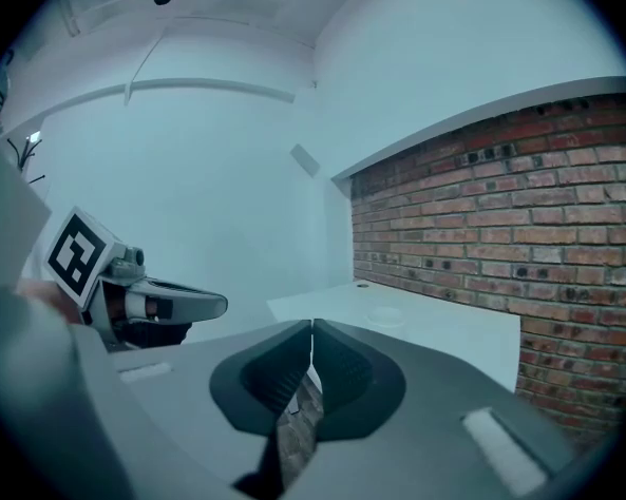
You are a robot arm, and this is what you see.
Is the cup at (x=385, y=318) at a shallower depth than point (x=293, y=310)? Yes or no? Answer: yes
